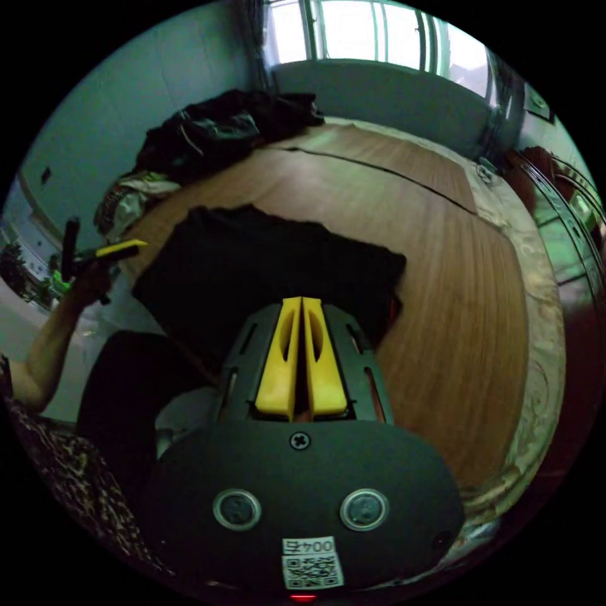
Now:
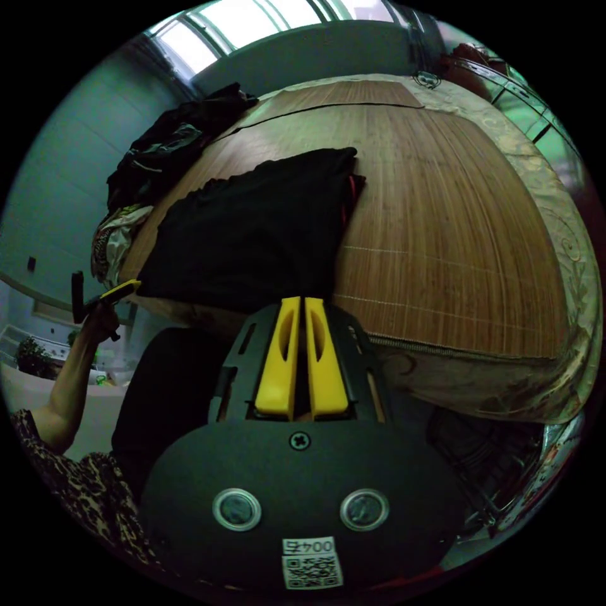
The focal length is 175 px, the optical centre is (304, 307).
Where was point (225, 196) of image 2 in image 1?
[261, 239]
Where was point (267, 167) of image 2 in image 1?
[316, 232]
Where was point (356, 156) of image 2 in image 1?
[404, 269]
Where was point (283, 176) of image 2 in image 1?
[329, 256]
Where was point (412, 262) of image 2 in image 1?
[406, 405]
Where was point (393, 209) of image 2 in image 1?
[413, 348]
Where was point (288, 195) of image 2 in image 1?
[329, 290]
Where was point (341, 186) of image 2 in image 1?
[382, 310]
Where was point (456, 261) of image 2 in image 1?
[438, 409]
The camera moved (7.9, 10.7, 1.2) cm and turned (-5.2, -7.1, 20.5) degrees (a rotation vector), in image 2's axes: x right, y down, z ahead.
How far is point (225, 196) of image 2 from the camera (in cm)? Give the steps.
Match in image 1: (261, 239)
Lens distortion: too large to triangulate
Estimated depth ≈ 31.3 cm
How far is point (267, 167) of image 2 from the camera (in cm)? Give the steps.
Match in image 1: (316, 232)
Lens distortion: too large to triangulate
Estimated depth ≈ 28.9 cm
